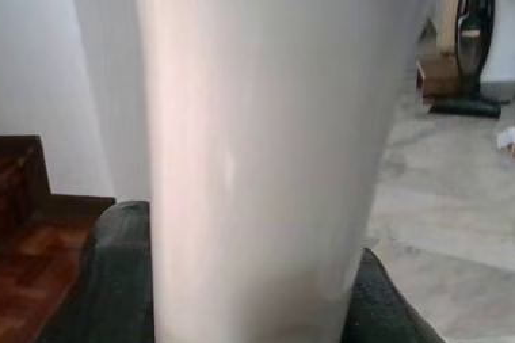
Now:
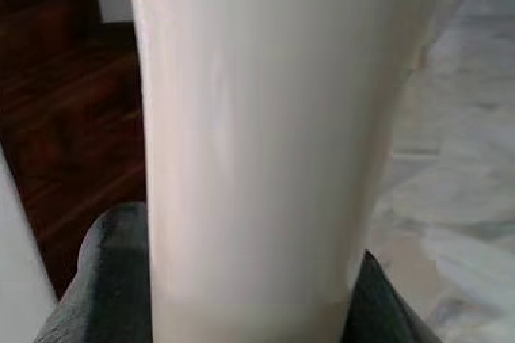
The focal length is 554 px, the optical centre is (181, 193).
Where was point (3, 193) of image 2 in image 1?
out of view
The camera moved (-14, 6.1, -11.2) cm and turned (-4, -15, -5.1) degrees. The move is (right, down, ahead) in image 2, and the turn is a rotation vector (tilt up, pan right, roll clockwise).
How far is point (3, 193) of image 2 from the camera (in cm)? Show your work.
Same point in image 1: out of view, so can't triangulate
Depth by eye ≈ 70.6 cm
